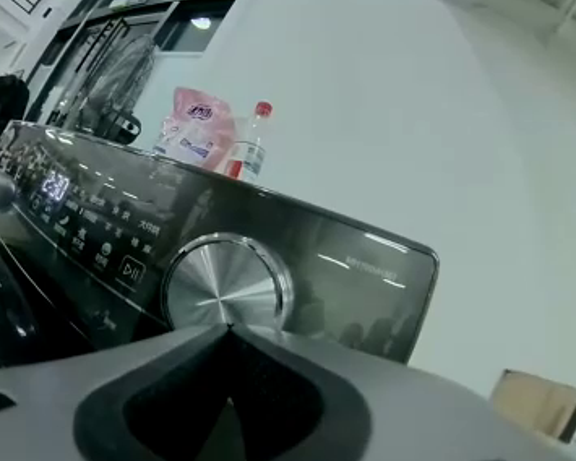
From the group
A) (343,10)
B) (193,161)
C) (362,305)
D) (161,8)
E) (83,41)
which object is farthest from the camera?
(83,41)

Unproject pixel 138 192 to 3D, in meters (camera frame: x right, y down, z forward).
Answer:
(-0.094, -0.024, 0.135)

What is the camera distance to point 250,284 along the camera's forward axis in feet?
0.393

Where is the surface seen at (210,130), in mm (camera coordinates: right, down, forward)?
(-163, -216, 480)

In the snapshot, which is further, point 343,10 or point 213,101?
point 343,10

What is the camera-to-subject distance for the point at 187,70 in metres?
1.503

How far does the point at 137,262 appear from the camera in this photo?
0.125m

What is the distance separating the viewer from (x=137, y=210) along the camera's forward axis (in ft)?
0.441

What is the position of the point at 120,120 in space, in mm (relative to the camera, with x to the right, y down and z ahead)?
(-692, -463, 814)

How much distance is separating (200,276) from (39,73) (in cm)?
442.6

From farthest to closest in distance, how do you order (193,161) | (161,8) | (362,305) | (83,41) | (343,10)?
(83,41) → (161,8) → (343,10) → (193,161) → (362,305)

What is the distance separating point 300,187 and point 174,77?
1475 millimetres

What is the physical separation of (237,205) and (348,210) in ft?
2.594

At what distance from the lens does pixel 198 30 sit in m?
1.634

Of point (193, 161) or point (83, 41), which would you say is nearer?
point (193, 161)

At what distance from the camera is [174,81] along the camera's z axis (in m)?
1.508

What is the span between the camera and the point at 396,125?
89.6 cm

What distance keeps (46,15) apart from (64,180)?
4.997 m

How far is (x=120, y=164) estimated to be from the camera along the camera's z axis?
138 millimetres

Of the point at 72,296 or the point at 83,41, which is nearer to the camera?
the point at 72,296

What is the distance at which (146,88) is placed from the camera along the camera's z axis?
154.9cm

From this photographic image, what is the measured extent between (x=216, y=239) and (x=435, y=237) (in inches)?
35.52

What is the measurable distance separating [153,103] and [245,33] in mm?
936
